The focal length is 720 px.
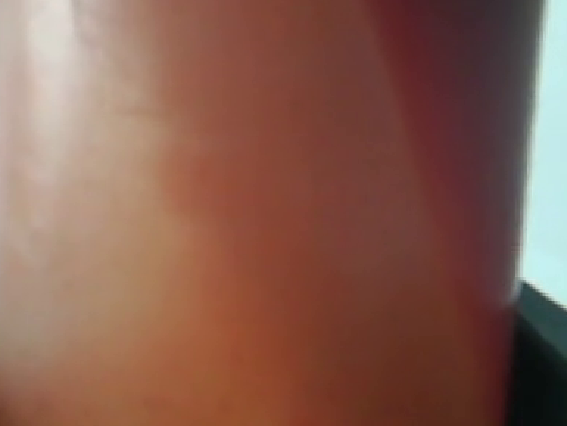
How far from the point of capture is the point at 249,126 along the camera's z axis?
0.203 feet

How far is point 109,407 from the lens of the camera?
69mm

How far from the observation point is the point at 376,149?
6.5 cm

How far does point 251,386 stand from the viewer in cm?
6.7

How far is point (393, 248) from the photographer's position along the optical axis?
0.07 m

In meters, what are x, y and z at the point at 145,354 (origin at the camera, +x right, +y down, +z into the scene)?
(-0.013, 0.013, 0.067)

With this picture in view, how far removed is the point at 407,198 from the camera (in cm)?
6.7

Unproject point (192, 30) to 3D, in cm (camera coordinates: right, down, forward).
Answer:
(-0.8, -1.6, 6.0)

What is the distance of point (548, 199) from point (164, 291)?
262 millimetres

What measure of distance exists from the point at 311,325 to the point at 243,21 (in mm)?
27

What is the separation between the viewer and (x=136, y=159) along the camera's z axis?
6.3 cm

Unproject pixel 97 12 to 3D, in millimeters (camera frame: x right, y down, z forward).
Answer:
(-16, -18, 62)

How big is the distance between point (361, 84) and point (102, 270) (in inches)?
1.13

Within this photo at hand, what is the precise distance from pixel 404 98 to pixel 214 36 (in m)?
0.02

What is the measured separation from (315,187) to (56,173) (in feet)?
0.08

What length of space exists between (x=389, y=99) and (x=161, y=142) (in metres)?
0.02

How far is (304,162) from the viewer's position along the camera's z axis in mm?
63

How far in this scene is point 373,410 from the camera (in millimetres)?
71
